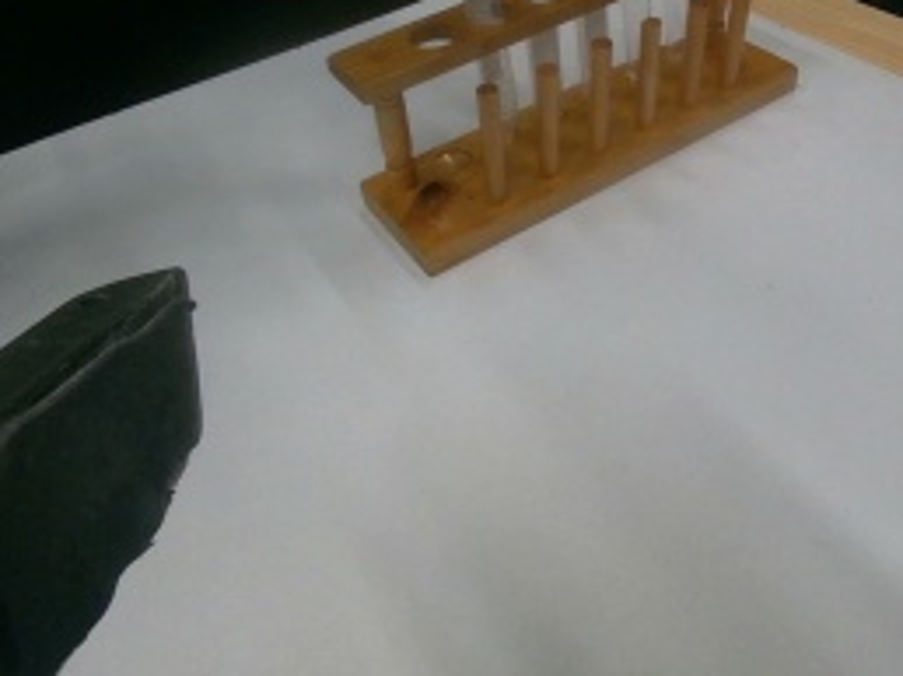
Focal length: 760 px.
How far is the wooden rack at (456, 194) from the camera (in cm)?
38.1
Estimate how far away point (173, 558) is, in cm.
25.6
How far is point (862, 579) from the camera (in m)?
0.231
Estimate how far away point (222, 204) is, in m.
0.397
